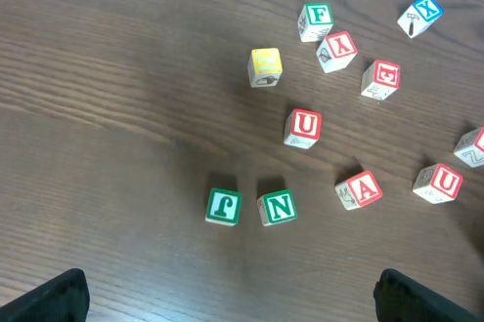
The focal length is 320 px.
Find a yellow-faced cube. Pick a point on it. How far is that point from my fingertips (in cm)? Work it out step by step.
Where the fingertips would meet: pixel (225, 288), depth ≈ 9.5 cm
Yellow-faced cube: pixel (264, 67), depth ≈ 34.6 cm
Ahead = object depth − fingertip depth = 34.6 − 9.5 = 25.1 cm
Right of the fingertips ≈ 4.0 cm
Down from the fingertips ≈ -15.2 cm
Distance = √(ahead² + right² + down²) = √(25.1² + 4.0² + (-15.2)²) = 29.6 cm
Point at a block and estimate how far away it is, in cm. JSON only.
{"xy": [479, 147], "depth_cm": 34.6}
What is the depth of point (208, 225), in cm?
32.9
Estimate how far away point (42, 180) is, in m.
0.32
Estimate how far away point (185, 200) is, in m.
0.33
